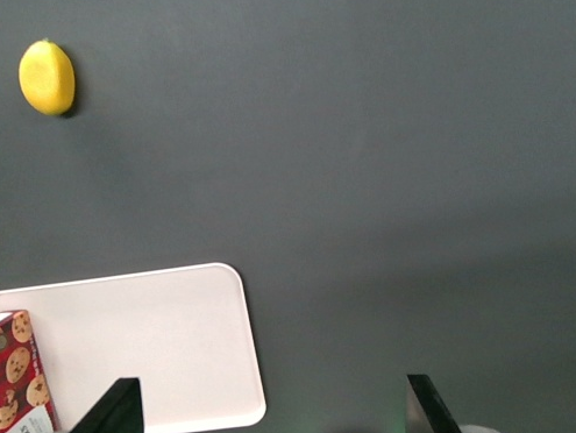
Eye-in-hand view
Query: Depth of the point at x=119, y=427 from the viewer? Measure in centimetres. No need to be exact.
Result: About 13 cm.
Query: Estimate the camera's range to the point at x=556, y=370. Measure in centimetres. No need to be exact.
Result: It's about 63 cm away.
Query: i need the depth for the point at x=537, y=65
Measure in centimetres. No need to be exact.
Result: Looks like 54 cm.
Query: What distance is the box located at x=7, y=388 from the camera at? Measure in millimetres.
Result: It's roughly 620 mm from the lens.
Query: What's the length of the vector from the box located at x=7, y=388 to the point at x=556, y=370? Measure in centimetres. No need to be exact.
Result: About 78 cm, straight-line.
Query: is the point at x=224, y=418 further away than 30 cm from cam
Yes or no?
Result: yes
